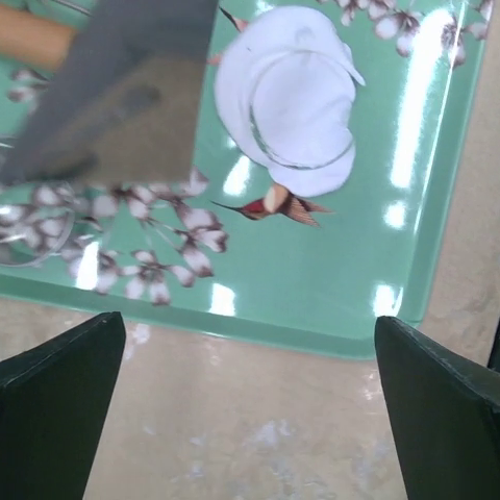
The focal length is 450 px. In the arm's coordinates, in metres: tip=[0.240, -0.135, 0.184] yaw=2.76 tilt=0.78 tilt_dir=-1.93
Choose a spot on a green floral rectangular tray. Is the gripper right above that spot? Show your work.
Green floral rectangular tray: at (247, 254)
Going straight down, the gripper lands at: (262, 271)
Error right in the picture ≈ -0.010 m
Error up in the picture ≈ 0.012 m
Picture right, in the arm's axes = (cos(yaw), sin(yaw)) = (cos(2.76), sin(2.76)) = (-0.928, 0.372)
Picture up, in the arm's axes = (-sin(yaw), cos(yaw)) = (-0.372, -0.928)
Move = error right * picture right + error up * picture up = -0.010 * (-0.928, 0.372) + 0.012 * (-0.372, -0.928) = (0.005, -0.015) m
Goal = tip + move = (0.240, -0.135) + (0.005, -0.015) = (0.245, -0.150) m
Distance to move = sqrt(0.005^2 + (-0.015)^2) = 0.016 m
Lined up (within 0.02 m)? 0.016 < 0.02, so yes
